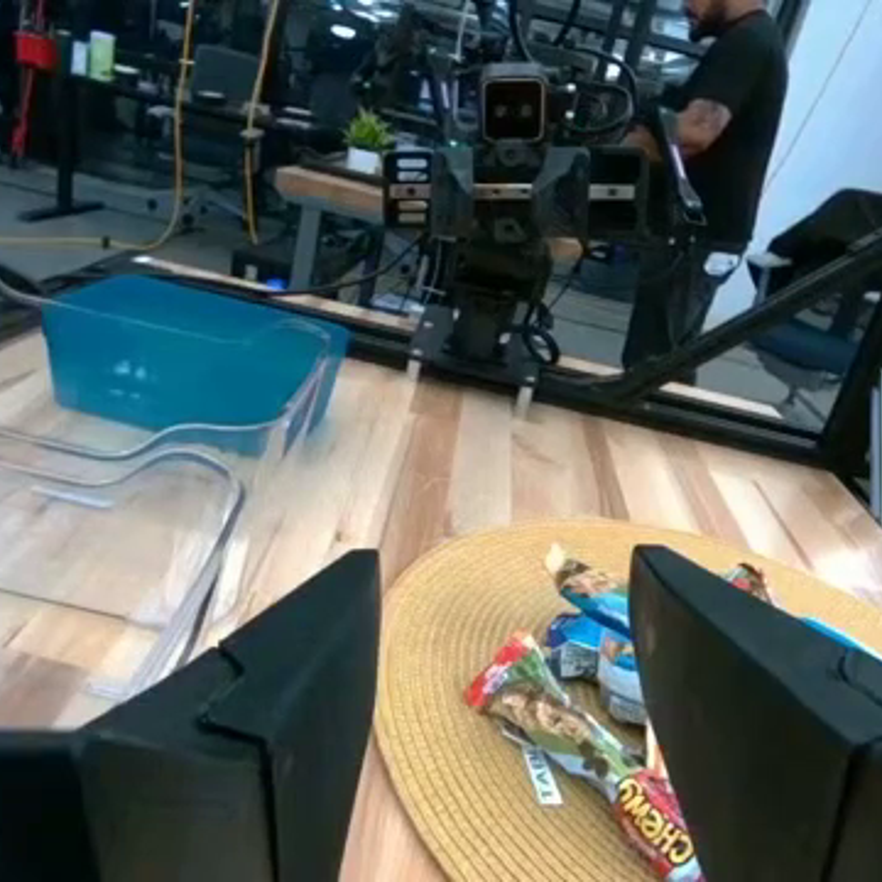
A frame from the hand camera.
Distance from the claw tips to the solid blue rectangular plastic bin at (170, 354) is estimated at 0.428 m.
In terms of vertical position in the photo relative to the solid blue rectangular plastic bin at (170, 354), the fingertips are further down.
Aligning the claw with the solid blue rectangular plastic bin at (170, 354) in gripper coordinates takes 0.178 m left and 0.057 m down.
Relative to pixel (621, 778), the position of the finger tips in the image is higher.
